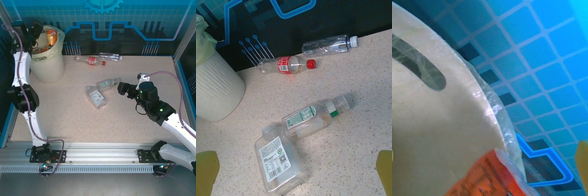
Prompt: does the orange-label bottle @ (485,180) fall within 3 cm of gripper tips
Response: Nope

